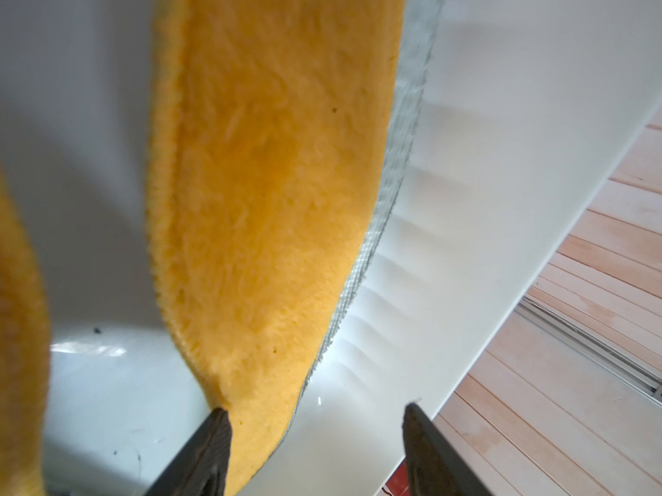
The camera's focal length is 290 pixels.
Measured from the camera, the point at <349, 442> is 8.0 inches away.
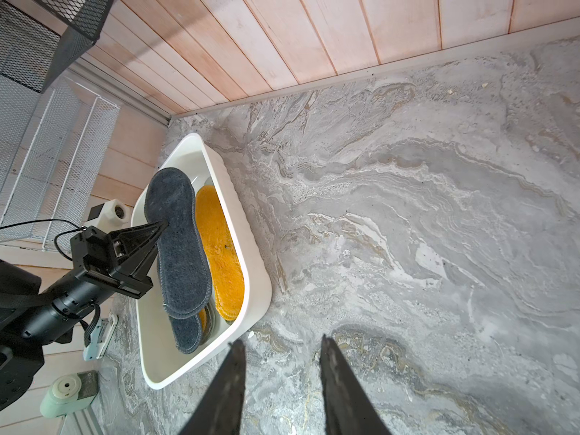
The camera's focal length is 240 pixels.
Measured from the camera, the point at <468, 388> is 8.5 inches away.
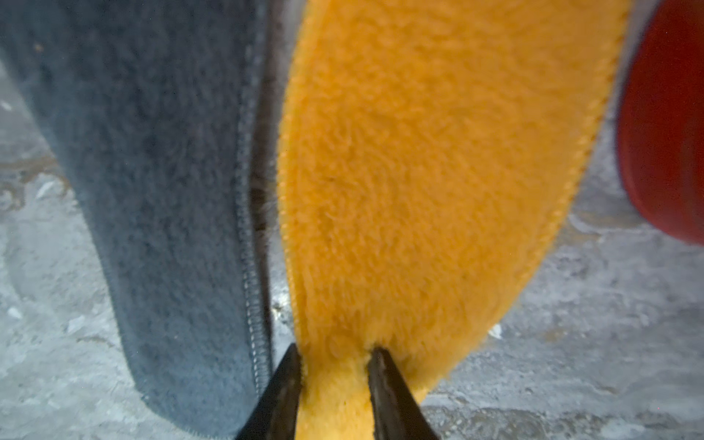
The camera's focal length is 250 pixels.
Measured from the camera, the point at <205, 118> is 2.6 inches away.
